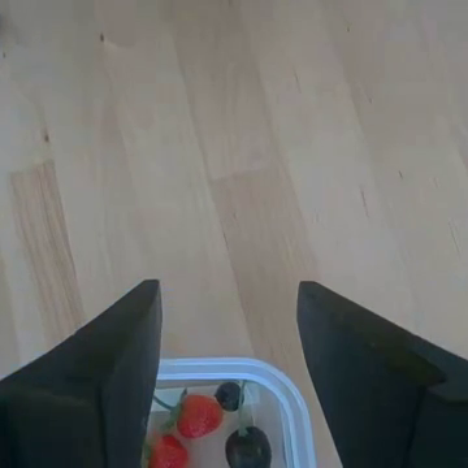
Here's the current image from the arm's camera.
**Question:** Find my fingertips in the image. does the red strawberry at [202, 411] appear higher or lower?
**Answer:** lower

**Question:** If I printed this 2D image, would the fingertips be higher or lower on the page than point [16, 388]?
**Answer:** higher

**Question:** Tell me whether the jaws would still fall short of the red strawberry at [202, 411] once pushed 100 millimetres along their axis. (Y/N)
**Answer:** N

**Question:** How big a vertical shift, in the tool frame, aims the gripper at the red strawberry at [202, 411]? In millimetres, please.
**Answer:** down 115

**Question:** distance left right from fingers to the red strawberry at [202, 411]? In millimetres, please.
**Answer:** left 9

